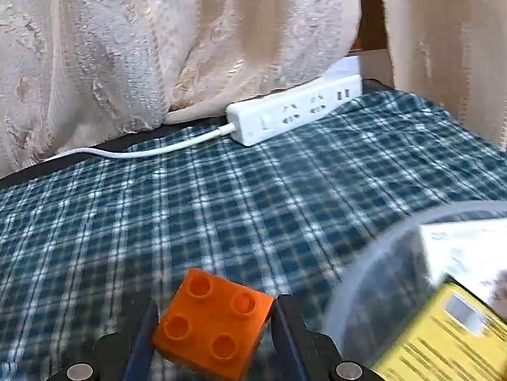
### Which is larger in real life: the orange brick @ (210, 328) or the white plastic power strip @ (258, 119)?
the white plastic power strip

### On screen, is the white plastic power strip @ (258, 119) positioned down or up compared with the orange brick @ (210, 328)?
up

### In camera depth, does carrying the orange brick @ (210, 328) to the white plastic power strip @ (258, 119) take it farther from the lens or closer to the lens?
farther

